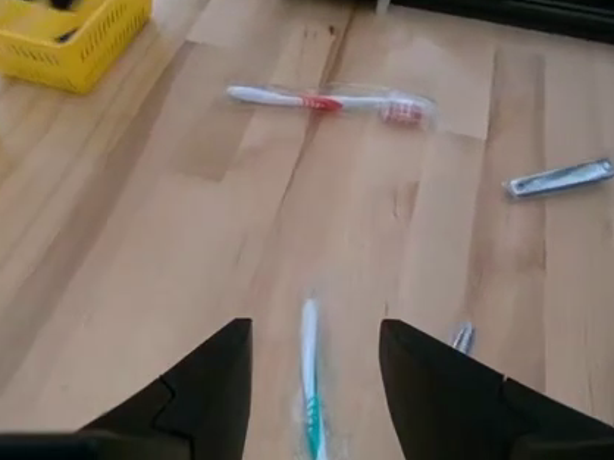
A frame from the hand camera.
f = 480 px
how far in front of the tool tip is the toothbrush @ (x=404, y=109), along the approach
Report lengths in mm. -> 311 mm
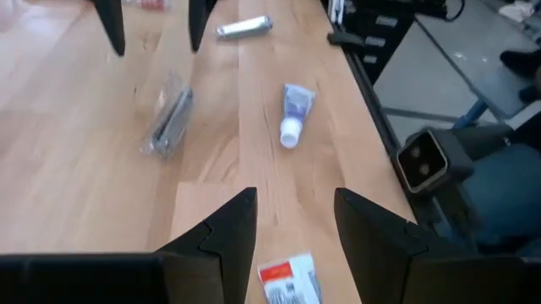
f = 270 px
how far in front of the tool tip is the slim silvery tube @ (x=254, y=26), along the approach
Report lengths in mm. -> 295 mm
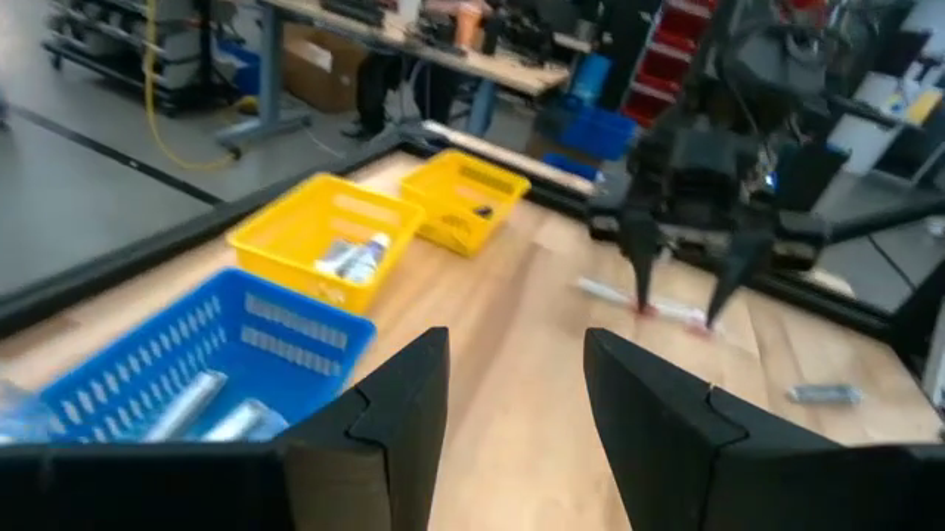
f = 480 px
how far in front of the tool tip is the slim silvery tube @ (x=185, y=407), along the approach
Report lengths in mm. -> 136 mm
